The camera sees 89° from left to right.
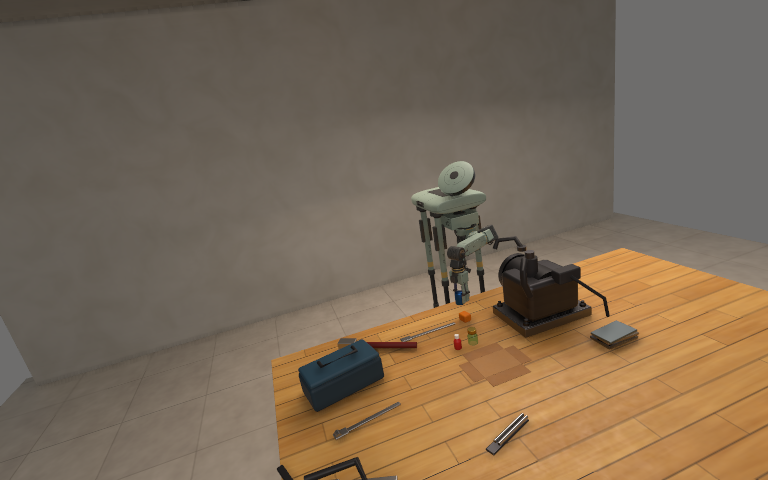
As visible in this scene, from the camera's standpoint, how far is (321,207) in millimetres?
4070

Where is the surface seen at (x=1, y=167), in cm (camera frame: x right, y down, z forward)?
(-310.4, -58.8, 317.6)

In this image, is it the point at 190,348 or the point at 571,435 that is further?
the point at 190,348

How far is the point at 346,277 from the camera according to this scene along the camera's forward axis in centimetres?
434.5

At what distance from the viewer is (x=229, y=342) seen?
12.570ft

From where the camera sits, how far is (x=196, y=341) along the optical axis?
13.011 feet

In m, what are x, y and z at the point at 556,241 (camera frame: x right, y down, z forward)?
(2.156, 0.019, 4.893)

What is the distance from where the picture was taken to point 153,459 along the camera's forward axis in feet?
8.289

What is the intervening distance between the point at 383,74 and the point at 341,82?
44.2cm

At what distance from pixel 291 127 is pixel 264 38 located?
796mm

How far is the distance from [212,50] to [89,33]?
0.909m

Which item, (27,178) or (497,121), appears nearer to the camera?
(27,178)

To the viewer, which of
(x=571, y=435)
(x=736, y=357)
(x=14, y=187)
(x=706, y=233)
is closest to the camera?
(x=571, y=435)

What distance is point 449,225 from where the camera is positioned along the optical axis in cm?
254.2

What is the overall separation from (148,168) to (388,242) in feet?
7.974

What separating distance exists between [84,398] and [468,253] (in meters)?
3.501

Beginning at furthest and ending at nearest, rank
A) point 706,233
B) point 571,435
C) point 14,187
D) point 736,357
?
point 706,233, point 14,187, point 736,357, point 571,435

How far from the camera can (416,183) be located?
4335 millimetres

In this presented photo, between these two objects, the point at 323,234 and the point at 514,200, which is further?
the point at 514,200

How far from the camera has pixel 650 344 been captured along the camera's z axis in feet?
5.362

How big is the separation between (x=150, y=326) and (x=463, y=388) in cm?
345.3

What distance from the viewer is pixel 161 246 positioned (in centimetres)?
368.6

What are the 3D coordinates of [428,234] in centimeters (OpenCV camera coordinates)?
(32.5, -4.0, 286.3)
